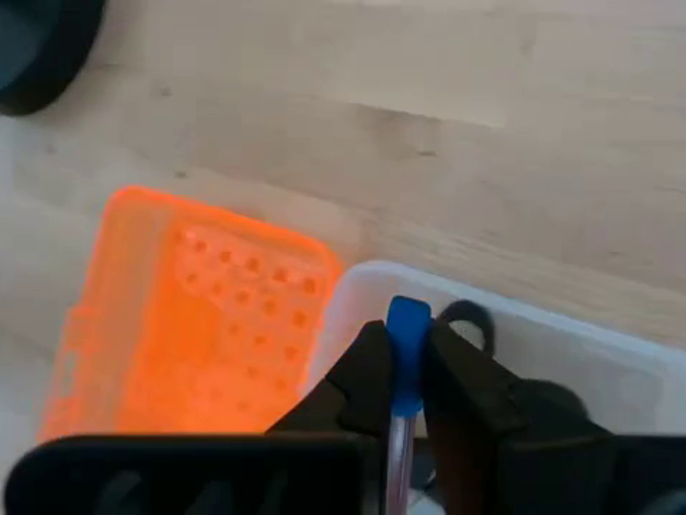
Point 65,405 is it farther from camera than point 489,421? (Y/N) Y
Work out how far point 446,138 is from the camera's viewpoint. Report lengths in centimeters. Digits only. 18.1
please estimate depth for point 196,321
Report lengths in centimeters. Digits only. 22.7
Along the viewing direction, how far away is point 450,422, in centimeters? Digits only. 7.5
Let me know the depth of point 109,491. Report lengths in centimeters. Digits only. 3.6
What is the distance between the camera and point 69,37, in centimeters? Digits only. 27.2
